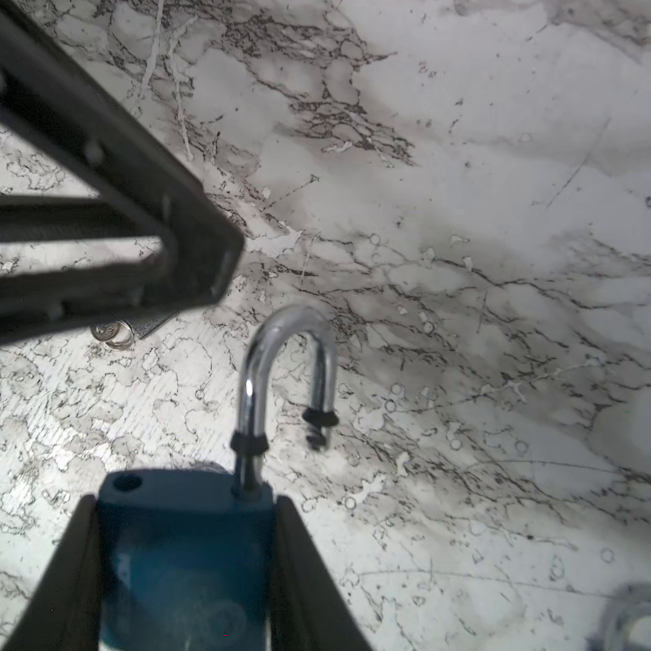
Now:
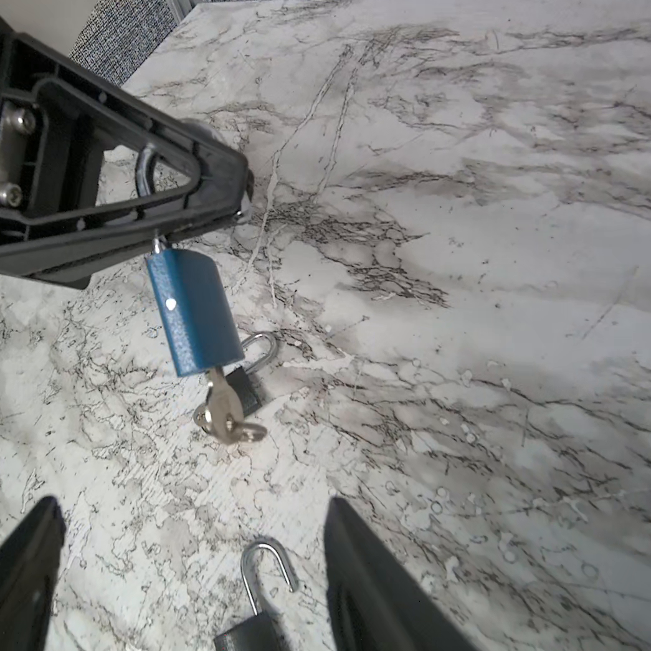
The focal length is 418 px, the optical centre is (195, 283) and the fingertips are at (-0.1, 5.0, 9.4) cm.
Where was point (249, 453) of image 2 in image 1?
[173, 367]
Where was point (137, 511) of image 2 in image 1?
[28, 455]
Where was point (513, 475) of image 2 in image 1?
[466, 364]
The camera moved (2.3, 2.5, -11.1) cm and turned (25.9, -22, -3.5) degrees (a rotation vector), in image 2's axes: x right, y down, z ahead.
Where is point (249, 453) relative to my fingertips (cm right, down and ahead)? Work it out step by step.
In image 1: (173, 367)
Lens distortion: small
With the camera's turn undone = (173, 367) rotated by (-25.9, 22, 3.5) degrees = (343, 621)
Shift in y = 621 - 453 = 168 px
Pixels from centre = 621 - 283 = 338 px
Depth = (focal length · move down - pixels from centre · move ahead) / shift = (418 · 2.5 - 338 · (-11.1)) / 168 = (1045 - (-3751.8)) / 168 = 4796.8 / 168 = 28.6 cm
Right of the camera ≈ 3.7 cm
Down from the camera ≈ 10.9 cm
Offset = (right, down, depth) - fingertips = (3.7, 10.9, 28.6) - (-0.1, 5.0, 9.4) = (3.8, 5.9, 19.2) cm
Between the fingers? no
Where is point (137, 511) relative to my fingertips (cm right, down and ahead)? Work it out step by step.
In image 1: (28, 455)
Lens distortion: small
With the camera's turn undone = (28, 455) rotated by (-25.9, 22, 3.5) degrees = (153, 706)
Shift in y = 706 - 511 = 195 px
Pixels from centre = 706 - 283 = 423 px
Depth = (focal length · move down - pixels from centre · move ahead) / shift = (418 · 2.5 - 423 · (-11.1)) / 195 = (1045 - (-4695.3)) / 195 = 5740.3 / 195 = 29.4 cm
Right of the camera ≈ -4.0 cm
Down from the camera ≈ 15.0 cm
Offset = (right, down, depth) - fingertips = (-4.0, 15.0, 29.4) - (-0.1, 5.0, 9.4) = (-3.9, 10.0, 20.0) cm
Between the fingers? no
